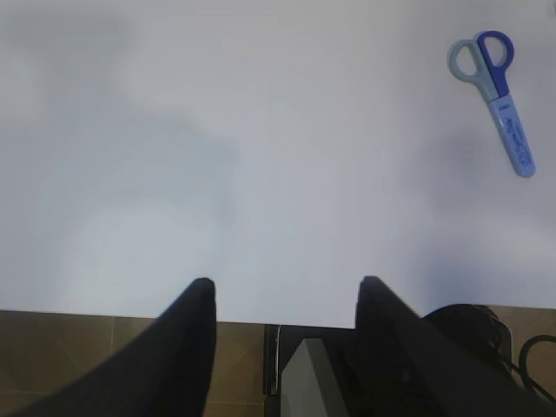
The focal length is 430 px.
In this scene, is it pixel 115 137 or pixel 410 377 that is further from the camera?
pixel 115 137

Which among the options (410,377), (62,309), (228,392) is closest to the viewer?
(410,377)

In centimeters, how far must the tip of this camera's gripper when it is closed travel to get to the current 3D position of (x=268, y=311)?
23.1

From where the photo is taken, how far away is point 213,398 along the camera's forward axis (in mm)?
1118

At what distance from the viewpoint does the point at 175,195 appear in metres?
0.344

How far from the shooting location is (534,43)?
35.8cm

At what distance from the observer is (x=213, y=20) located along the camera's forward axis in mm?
350

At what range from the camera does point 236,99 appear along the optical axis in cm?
34.8

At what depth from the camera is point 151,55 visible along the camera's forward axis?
1.140 feet

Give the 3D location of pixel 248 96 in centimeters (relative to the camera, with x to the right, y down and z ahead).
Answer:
(-2.4, -8.0, 34.9)

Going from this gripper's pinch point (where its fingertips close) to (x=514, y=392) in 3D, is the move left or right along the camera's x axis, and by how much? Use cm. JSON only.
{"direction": "right", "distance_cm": 3.5}

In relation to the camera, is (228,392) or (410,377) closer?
(410,377)

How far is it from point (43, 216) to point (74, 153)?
0.182 feet

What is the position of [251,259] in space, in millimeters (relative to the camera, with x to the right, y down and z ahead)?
(-21, 52, 344)

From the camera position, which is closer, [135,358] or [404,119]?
[135,358]

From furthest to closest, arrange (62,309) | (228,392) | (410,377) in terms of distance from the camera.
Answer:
(228,392) → (62,309) → (410,377)

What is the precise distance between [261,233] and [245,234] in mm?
13

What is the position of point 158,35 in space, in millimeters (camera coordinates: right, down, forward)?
(-97, -129, 348)

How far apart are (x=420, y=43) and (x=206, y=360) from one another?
32.9 cm

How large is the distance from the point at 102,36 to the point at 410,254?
30.5cm

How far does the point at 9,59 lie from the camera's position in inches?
13.49

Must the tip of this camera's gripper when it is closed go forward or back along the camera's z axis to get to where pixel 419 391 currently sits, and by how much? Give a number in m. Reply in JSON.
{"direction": "back", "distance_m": 0.048}

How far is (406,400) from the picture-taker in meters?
0.080

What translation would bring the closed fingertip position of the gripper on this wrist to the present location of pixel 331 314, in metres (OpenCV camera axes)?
(0.041, 0.065, 0.224)

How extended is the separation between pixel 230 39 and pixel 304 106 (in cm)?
8.1

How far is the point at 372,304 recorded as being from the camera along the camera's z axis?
0.102 metres

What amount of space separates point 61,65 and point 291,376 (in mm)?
819
